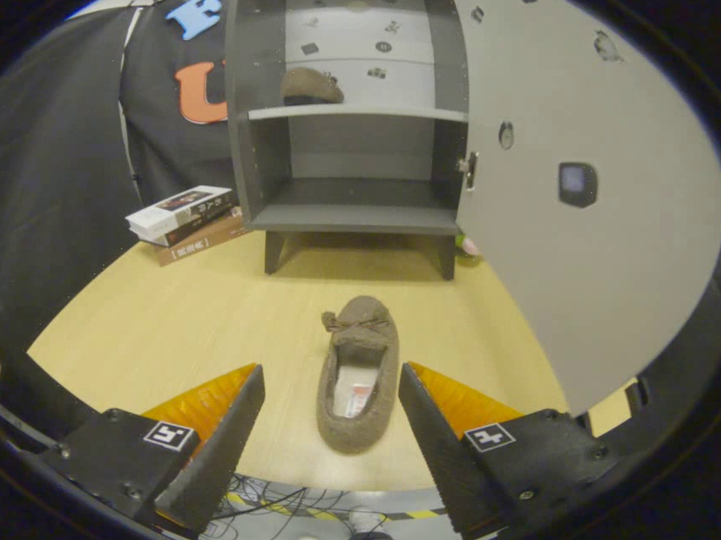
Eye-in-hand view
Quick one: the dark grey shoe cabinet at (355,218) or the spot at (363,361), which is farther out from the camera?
the dark grey shoe cabinet at (355,218)
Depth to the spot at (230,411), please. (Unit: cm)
8.7 cm
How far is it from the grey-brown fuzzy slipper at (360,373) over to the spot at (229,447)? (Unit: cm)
22.9 cm
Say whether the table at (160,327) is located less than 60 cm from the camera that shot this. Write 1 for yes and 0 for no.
1
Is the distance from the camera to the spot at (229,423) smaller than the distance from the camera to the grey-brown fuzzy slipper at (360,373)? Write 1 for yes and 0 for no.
1
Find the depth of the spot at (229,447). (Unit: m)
0.073 m
